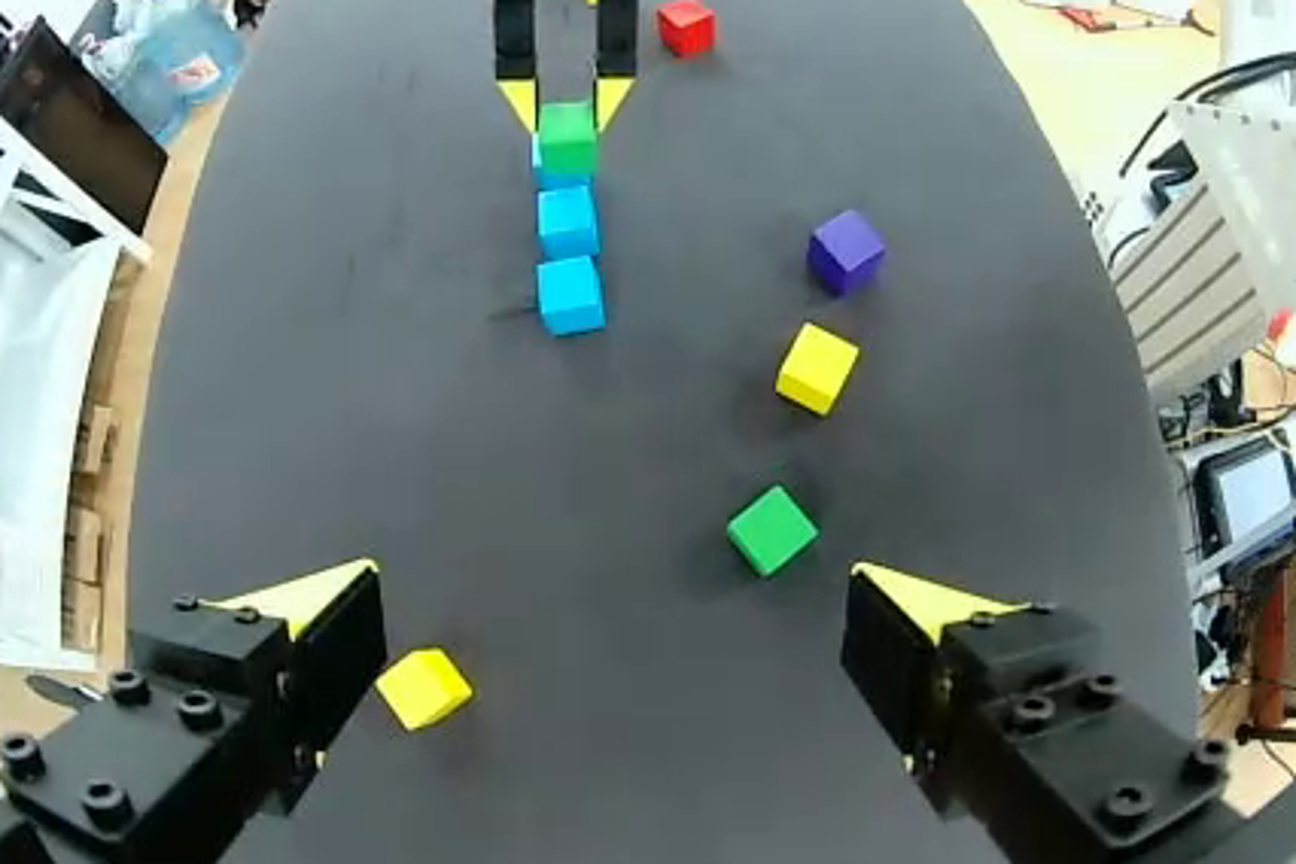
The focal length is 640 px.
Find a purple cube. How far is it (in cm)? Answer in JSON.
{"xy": [847, 250], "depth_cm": 32.5}
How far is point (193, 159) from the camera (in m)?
1.65
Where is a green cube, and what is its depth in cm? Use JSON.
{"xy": [774, 530], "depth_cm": 27.7}
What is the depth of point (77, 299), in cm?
132.2
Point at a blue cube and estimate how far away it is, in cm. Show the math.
Pixel: (570, 281)
Edge pixels: (563, 259), (577, 334)
Apparent size = sqrt((577 - 563)**2 + (334 - 259)**2) = 76 px
Actual size ~ 4.1 cm
Distance = focal length * actual size / apparent size = 640 * 4.1 / 76 = 34.5 cm
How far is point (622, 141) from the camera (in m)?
0.41
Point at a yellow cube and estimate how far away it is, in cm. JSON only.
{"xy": [819, 357], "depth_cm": 30.5}
